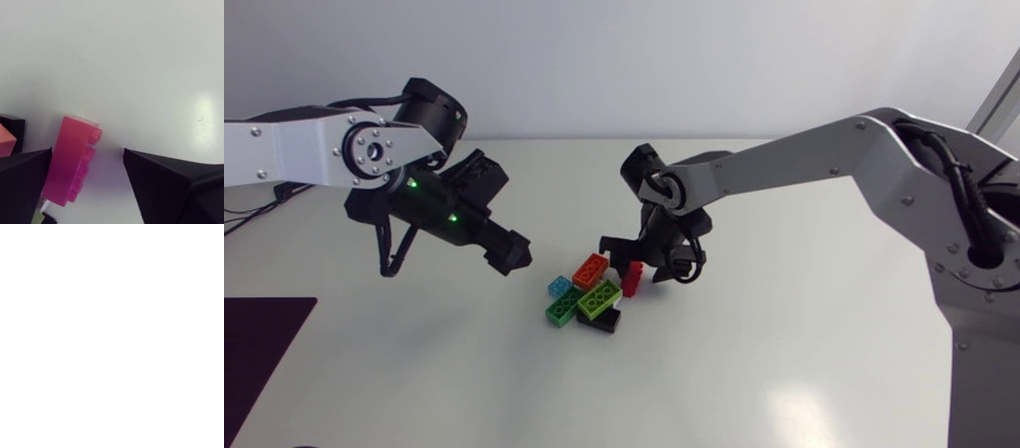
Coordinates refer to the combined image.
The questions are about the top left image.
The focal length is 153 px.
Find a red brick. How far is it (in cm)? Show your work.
Location: (72, 161)
Opposite edges: (52, 155), (88, 167)
Size in the image = √((88 - 52)² + (167 - 155)²) = 38 px
Real size ≈ 2.6 cm
Depth = focal length × real size / size in the image = 153 × 2.6 / 38 = 10.5 cm
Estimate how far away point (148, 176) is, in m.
0.079
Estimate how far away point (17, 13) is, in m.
0.145
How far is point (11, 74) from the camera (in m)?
0.140
